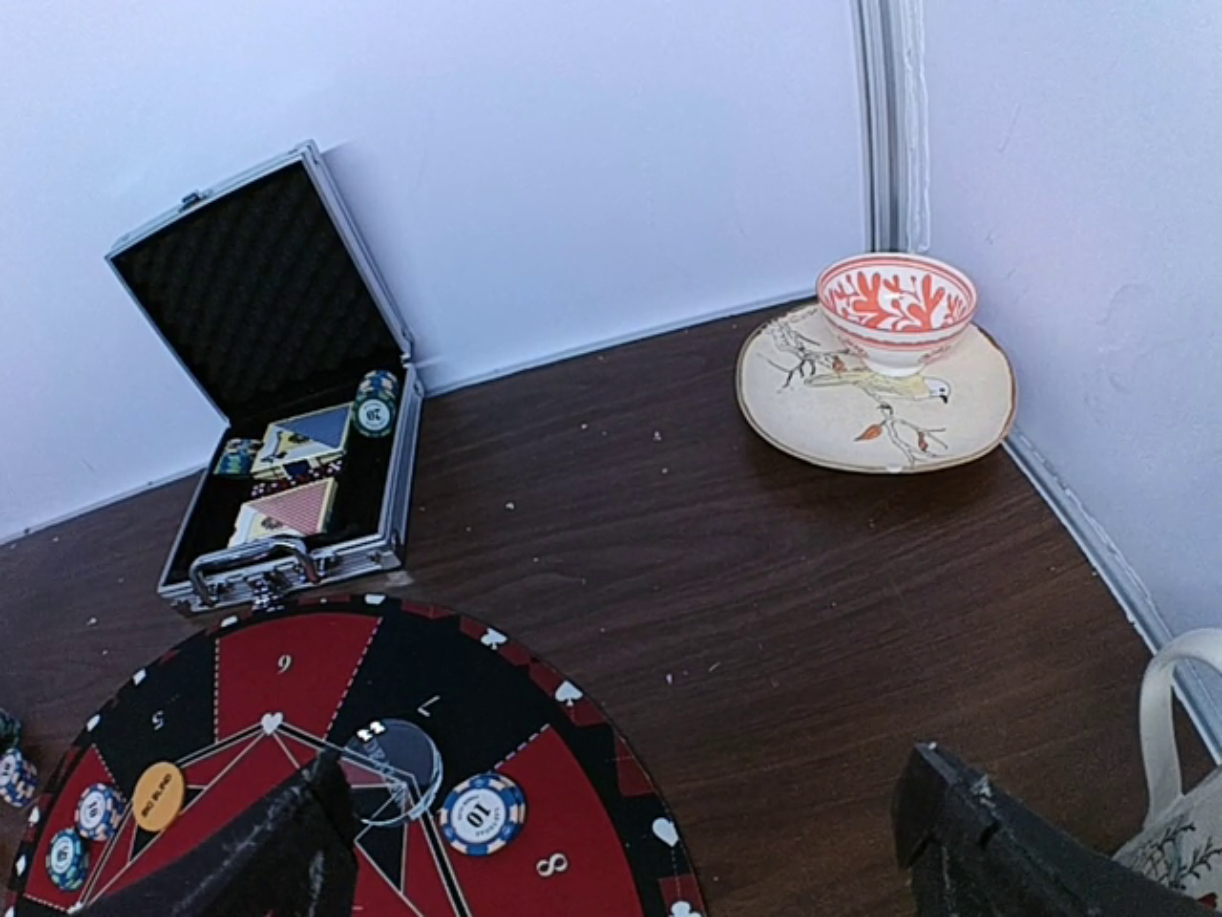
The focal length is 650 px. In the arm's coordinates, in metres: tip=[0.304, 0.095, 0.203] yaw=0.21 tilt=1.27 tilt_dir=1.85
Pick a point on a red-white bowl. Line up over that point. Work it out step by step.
Red-white bowl: at (898, 310)
Where the gripper would land: below the image
Gap right in the image ≈ 0.178 m
Gap up in the image ≈ 0.380 m
Image right, in the arm's axes = (cos(yaw), sin(yaw)) = (cos(0.21), sin(0.21)) = (0.978, 0.208)
Image up, in the arm's axes = (-sin(yaw), cos(yaw)) = (-0.208, 0.978)
Move = gap right × image right + gap up × image up = 0.178 × (0.978, 0.208) + 0.380 × (-0.208, 0.978) = (0.095, 0.409) m
New position = tip + move = (0.304, 0.095) + (0.095, 0.409) = (0.399, 0.504) m
Length of the move = √(0.095² + 0.409²) = 0.420 m
Lined up before moving (within 0.02 m)? 0.420 ≥ 0.02, so no
